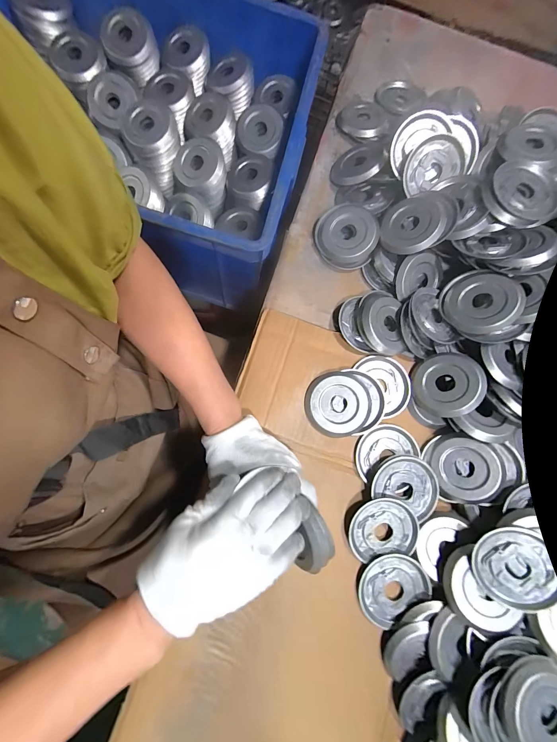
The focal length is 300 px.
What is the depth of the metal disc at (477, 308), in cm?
39.1
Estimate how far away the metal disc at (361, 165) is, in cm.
45.6
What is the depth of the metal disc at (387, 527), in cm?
36.7
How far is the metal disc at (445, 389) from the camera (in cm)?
38.4
